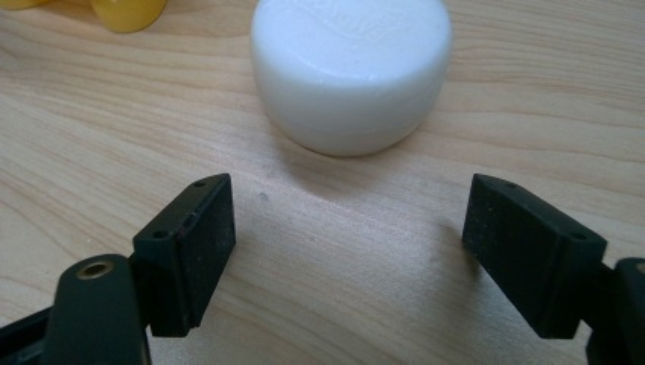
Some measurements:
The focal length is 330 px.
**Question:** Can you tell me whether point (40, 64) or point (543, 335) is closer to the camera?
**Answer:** Point (543, 335) is the nearer one.

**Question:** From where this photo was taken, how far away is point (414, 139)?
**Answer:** 12.4 cm.

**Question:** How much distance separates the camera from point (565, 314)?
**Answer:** It's about 6.4 cm away.

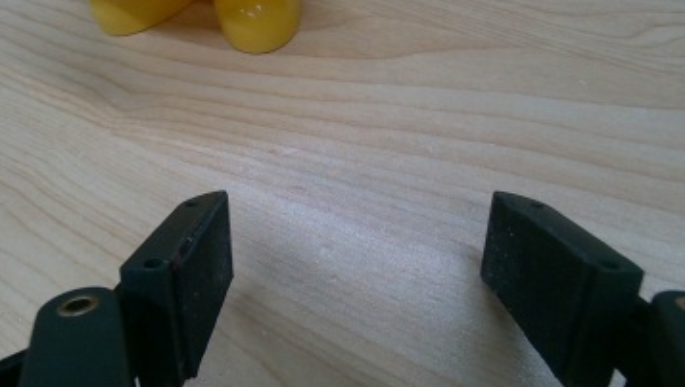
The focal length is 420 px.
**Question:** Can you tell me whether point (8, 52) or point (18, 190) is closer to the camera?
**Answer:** Point (18, 190) is the nearer one.

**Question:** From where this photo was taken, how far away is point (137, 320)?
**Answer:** 6.5 cm.

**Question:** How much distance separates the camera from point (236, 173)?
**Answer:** It's about 12.9 cm away.

